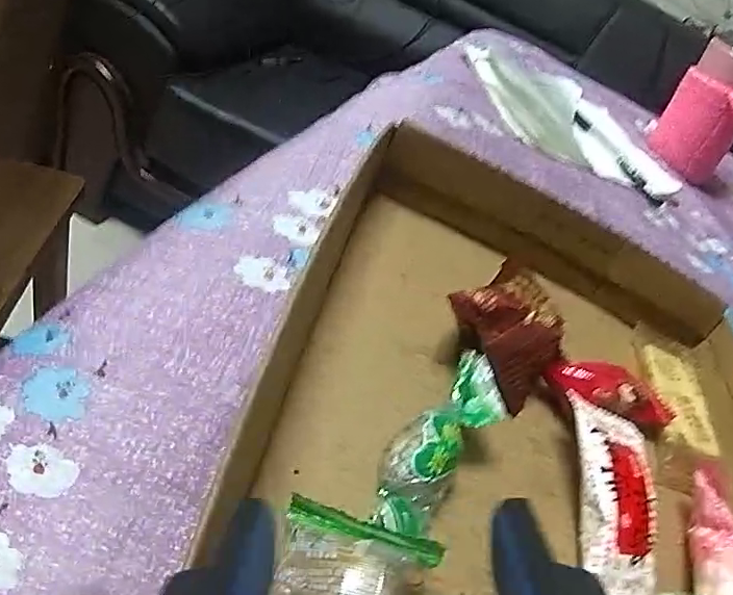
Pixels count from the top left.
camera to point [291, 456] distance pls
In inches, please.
I'd estimate 7.0 in.
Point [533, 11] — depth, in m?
Point [533, 11] sits about 1.383 m away.
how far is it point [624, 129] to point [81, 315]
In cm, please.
roughly 58.5 cm
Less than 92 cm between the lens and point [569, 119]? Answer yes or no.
Yes.
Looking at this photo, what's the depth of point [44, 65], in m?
Looks like 1.152 m.
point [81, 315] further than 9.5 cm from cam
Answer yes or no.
Yes.
